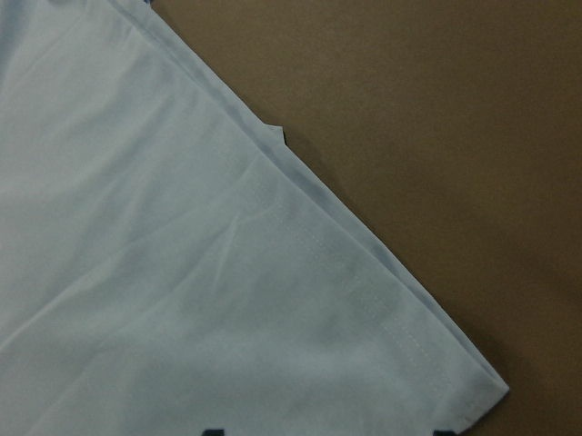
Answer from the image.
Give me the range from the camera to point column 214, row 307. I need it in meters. 0.222 meters
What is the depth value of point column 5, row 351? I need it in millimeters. 260 millimeters
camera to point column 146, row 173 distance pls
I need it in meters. 0.261 meters
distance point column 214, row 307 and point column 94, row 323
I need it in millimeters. 78 millimeters
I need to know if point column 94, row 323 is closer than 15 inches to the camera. Yes
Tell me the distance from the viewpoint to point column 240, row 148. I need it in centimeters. 24.3 centimeters
